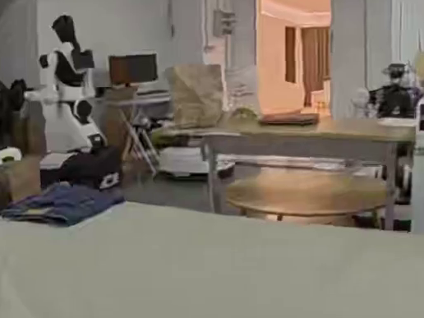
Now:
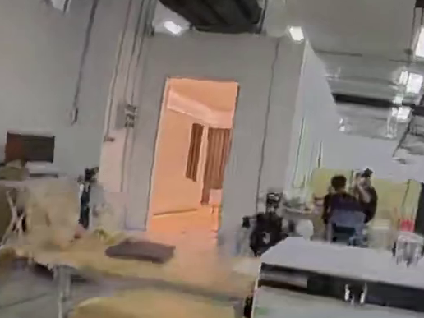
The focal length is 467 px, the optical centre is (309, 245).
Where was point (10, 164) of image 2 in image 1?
[116, 87]
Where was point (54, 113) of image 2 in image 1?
[150, 32]
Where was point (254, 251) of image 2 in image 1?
[391, 117]
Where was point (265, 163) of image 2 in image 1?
[369, 51]
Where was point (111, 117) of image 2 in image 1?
[207, 27]
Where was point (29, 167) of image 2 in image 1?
[135, 87]
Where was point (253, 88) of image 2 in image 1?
out of view
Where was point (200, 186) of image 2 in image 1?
[301, 89]
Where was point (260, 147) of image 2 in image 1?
[361, 36]
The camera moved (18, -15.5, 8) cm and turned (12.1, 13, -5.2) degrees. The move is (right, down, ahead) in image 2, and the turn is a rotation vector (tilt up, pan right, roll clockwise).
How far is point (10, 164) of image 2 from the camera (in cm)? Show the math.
Match in image 1: (116, 87)
Lens distortion: too large to triangulate
Estimated depth: about 453.5 cm
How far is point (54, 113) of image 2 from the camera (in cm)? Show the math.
Match in image 1: (150, 32)
Lens distortion: too large to triangulate
Estimated depth: about 546.3 cm
